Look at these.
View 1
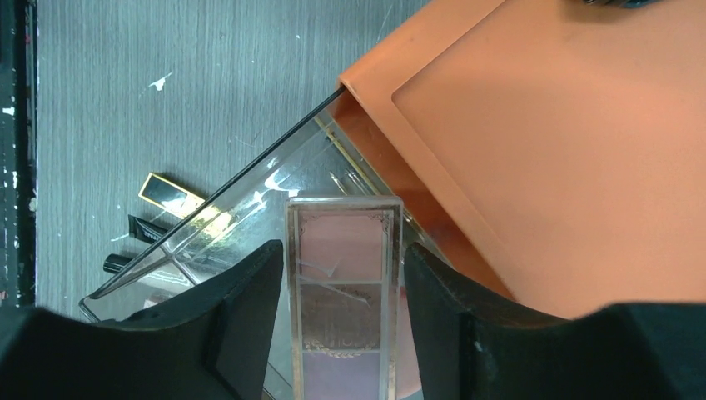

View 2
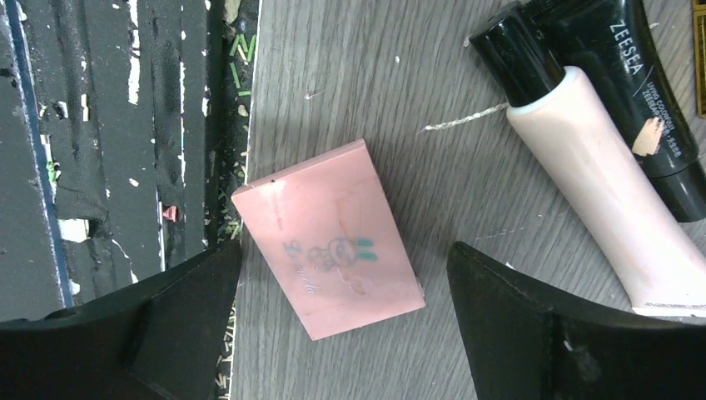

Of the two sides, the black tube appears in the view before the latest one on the left.
